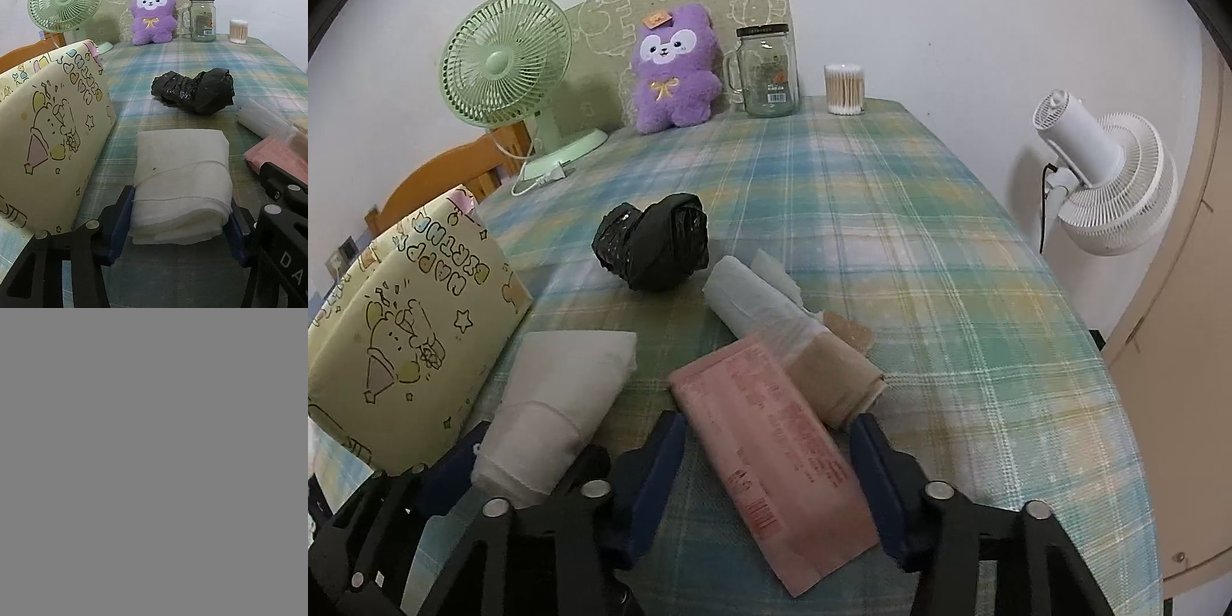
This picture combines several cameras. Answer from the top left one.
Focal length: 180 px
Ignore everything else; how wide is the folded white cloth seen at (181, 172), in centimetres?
5.5
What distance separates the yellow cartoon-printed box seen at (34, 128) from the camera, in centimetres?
7.6
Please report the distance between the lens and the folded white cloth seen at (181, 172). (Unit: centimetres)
9.7
